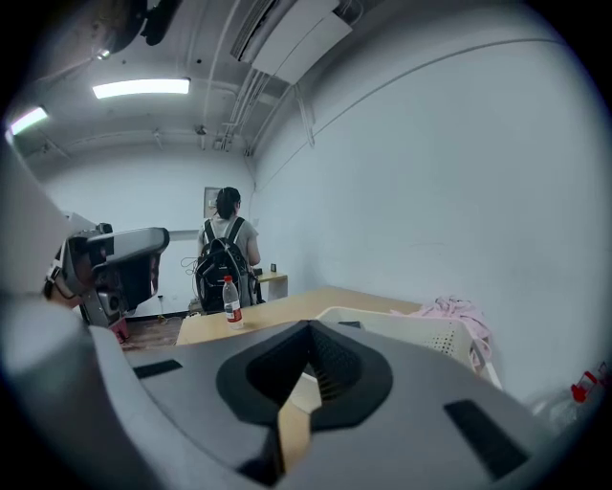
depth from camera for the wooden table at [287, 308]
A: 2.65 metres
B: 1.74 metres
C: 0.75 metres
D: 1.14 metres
C
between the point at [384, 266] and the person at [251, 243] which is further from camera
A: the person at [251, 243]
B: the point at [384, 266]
A
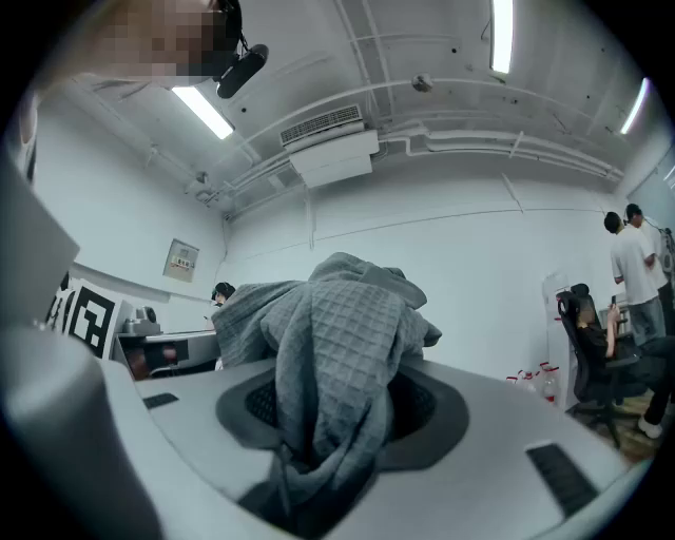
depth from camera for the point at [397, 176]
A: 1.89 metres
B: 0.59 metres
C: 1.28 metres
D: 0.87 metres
A
